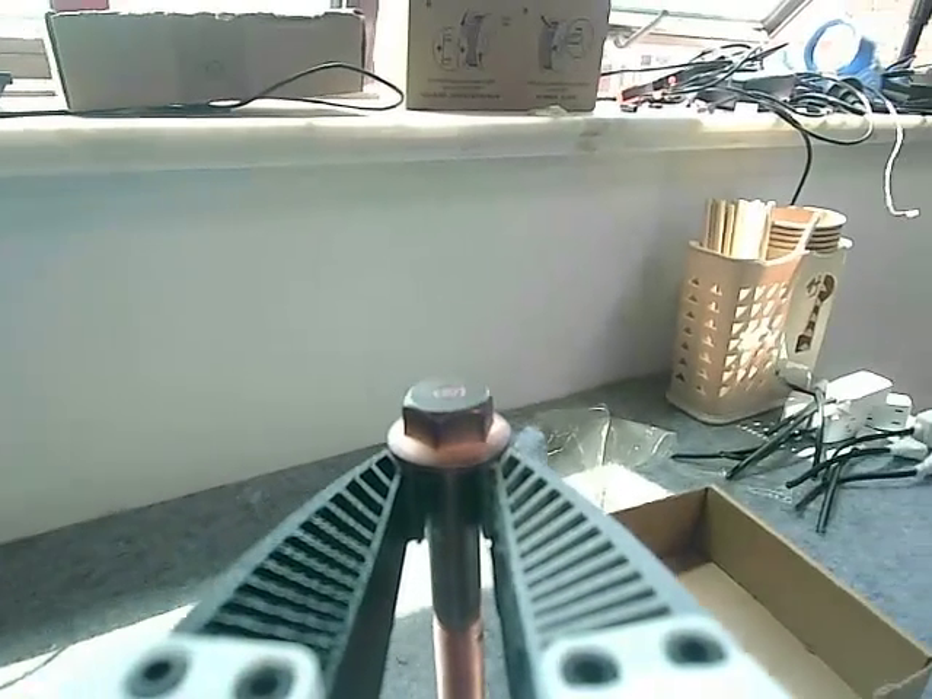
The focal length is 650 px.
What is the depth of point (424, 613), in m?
0.394
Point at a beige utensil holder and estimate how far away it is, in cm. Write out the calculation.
Pixel: (736, 299)
Opposite edges: (724, 423), (741, 259)
Apparent span = √((741 − 724)² + (423 − 259)²) = 165 px
Actual span ≈ 15.6 cm
Distance from the camera = focal length × actual span ÷ apparent span = 650 × 15.6 ÷ 165 = 61.5 cm
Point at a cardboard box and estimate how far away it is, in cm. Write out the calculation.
Pixel: (153, 58)
Opposite edges: (56, 61), (361, 61)
Apparent span = 361 − 56 = 305 px
Actual span ≈ 18.7 cm
Distance from the camera = focal length × actual span ÷ apparent span = 650 × 18.7 ÷ 305 = 39.9 cm
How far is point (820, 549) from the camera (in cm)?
45.6
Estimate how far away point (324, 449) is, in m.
0.546
